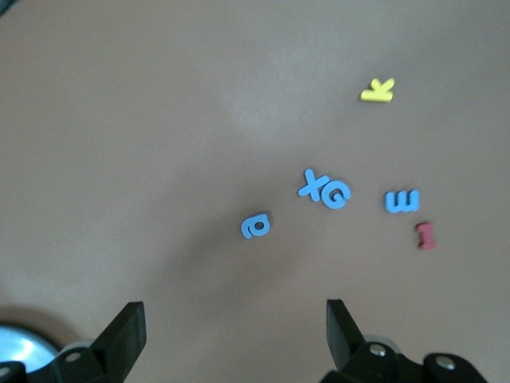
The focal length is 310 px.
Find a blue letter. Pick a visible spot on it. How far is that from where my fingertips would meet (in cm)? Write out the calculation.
Where the fingertips would meet: pixel (236, 305), depth: about 16.4 cm
Blue letter: pixel (249, 229), depth: about 35.7 cm
Ahead = object depth - fingertip depth = 35.7 - 16.4 = 19.3 cm
Right of the fingertips: about 0.2 cm
Down from the fingertips: about -1.8 cm
Total distance = sqrt(ahead^2 + right^2 + down^2) = sqrt(19.3^2 + 0.2^2 + (-1.8)^2) = 19.4 cm
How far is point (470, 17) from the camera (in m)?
0.318
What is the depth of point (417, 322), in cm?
37.9
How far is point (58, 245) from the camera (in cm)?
36.4
